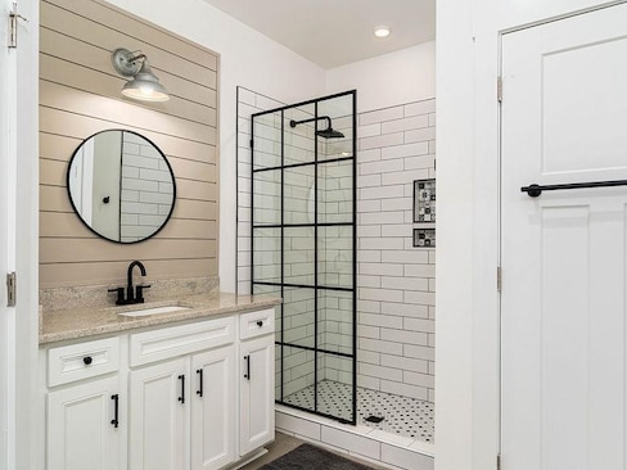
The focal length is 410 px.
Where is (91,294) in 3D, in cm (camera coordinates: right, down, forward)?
(-123, 33, 228)

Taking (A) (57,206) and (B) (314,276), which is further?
(B) (314,276)

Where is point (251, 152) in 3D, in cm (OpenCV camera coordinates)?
(-49, -65, 323)

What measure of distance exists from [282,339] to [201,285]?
2.38ft

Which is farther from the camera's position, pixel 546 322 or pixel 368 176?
pixel 368 176

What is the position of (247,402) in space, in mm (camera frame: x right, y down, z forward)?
(-391, 995, 2406)

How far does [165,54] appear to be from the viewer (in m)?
2.68

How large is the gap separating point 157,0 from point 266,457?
9.73 feet

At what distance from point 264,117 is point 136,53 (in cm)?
98

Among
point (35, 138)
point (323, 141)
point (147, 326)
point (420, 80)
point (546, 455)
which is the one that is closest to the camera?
point (35, 138)

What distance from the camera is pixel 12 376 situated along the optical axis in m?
1.17

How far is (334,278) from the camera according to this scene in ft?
9.24

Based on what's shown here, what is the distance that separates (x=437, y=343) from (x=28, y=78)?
1853 mm

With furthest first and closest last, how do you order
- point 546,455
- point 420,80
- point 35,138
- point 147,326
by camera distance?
point 420,80 > point 147,326 > point 546,455 > point 35,138

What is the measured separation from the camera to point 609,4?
1519 millimetres

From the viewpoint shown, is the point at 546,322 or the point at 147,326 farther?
the point at 147,326

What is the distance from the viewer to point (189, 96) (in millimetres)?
2818

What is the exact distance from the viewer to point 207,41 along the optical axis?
2944 millimetres

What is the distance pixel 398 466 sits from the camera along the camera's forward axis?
239 centimetres

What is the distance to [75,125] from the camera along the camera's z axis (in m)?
2.26

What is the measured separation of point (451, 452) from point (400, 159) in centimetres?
235

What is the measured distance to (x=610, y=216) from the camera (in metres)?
1.51

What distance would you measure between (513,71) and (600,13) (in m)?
0.34
